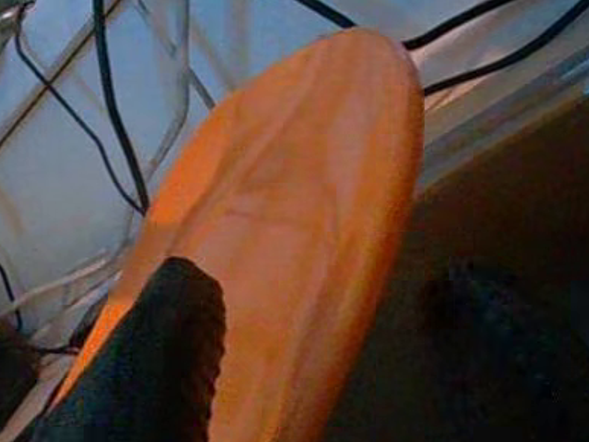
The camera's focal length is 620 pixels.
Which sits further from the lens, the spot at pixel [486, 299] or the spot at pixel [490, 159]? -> the spot at pixel [490, 159]
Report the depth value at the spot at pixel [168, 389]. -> ~7.0 cm
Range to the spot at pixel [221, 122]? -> ~28.2 cm
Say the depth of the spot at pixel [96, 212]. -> ~55.7 cm
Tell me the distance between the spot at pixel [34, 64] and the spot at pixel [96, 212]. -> ~14.4 cm
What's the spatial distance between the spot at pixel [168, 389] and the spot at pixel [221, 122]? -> ~22.2 cm
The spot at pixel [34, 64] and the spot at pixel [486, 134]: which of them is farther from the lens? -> the spot at pixel [34, 64]
